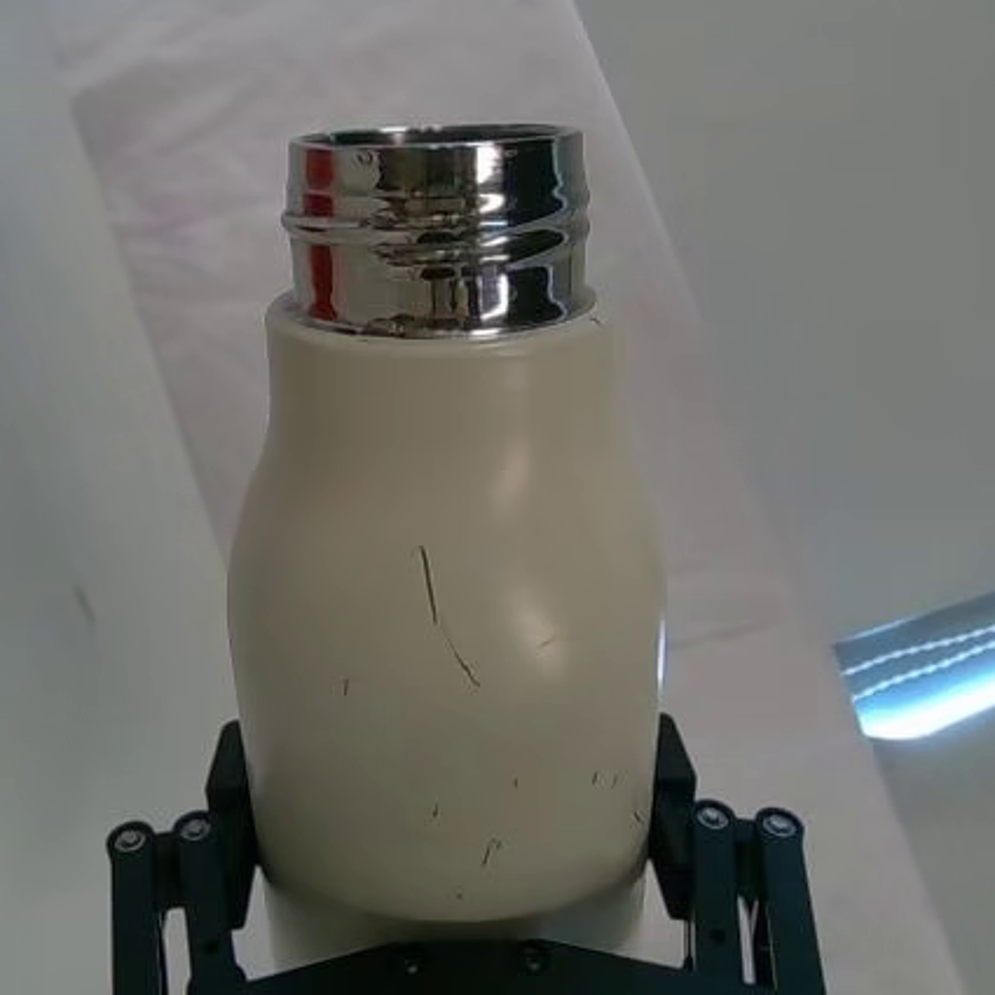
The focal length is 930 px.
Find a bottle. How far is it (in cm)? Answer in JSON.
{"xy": [448, 586], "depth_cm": 12.1}
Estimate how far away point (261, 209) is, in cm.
57.5
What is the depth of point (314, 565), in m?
0.126
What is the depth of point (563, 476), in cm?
12.3
